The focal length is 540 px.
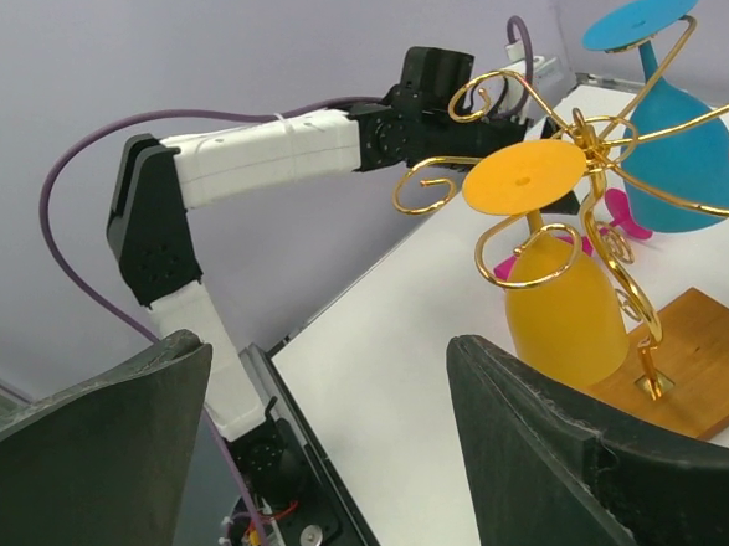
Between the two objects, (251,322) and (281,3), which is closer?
(281,3)

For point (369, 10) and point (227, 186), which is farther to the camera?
point (369, 10)

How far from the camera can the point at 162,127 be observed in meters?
0.69

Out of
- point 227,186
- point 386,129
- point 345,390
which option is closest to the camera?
point 227,186

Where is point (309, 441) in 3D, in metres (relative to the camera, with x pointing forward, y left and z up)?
(0.713, 0.074, -0.225)

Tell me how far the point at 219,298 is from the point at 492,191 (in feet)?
1.97

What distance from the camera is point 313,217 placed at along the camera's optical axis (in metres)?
0.86

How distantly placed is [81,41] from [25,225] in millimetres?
243

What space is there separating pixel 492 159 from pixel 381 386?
1.410 feet

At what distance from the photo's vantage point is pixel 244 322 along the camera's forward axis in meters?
0.88

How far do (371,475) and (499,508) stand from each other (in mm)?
569

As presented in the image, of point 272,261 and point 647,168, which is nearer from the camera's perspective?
point 647,168

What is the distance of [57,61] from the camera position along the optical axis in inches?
23.99

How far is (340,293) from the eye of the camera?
942 mm

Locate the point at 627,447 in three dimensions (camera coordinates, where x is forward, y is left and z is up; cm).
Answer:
(7.0, -3.4, -2.2)

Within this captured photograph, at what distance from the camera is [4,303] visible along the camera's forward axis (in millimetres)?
696

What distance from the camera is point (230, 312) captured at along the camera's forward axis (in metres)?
0.86

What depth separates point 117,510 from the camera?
8.6cm

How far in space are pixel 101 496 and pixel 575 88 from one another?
1.01m

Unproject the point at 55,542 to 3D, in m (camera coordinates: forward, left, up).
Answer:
(0.067, 0.040, -0.035)

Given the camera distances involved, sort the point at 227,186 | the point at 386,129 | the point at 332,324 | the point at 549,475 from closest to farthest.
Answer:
the point at 549,475 → the point at 227,186 → the point at 386,129 → the point at 332,324

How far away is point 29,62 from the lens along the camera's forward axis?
1.958ft

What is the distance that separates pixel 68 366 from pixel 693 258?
2.760 ft
